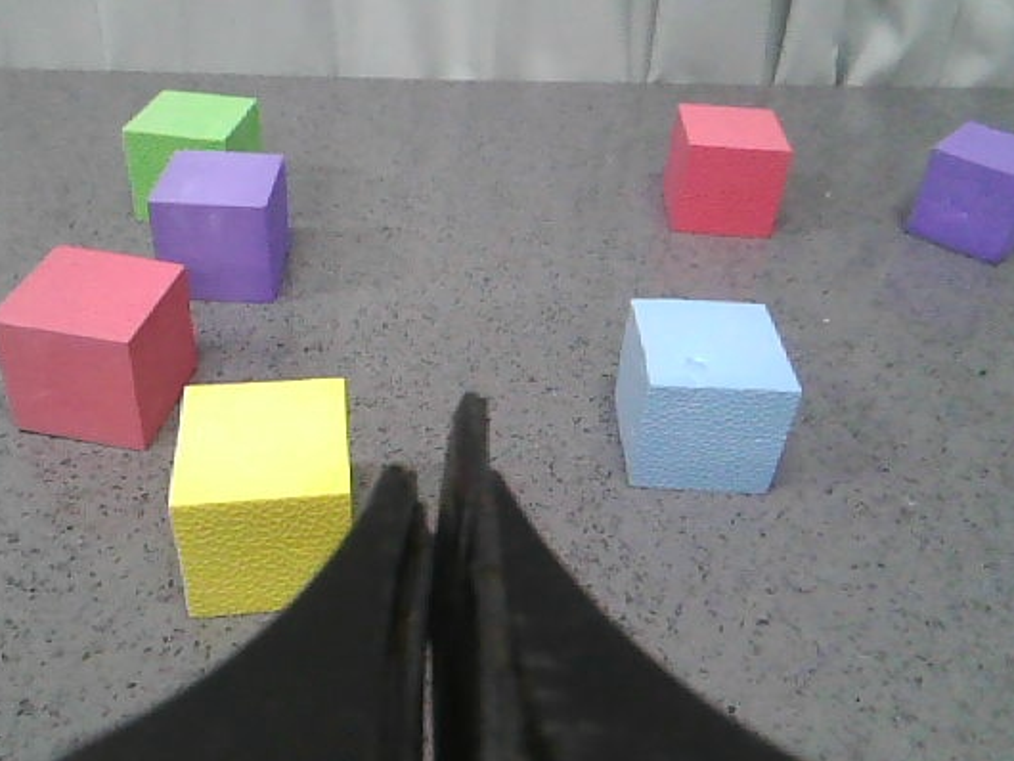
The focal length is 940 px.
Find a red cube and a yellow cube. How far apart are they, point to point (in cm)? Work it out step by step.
Red cube: at (94, 335), depth ≈ 37.8 cm
Yellow cube: at (261, 488), depth ≈ 31.5 cm
Difference across the image ≈ 9.4 cm
Depth difference = 37.8 - 31.5 = 6.3 cm
Straight-line distance = sqrt(difference across the image^2 + depth difference^2) = sqrt(9.4^2 + 6.3^2) = 11.3 cm
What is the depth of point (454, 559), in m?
0.10
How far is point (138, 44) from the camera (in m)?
0.76
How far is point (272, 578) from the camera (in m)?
0.34
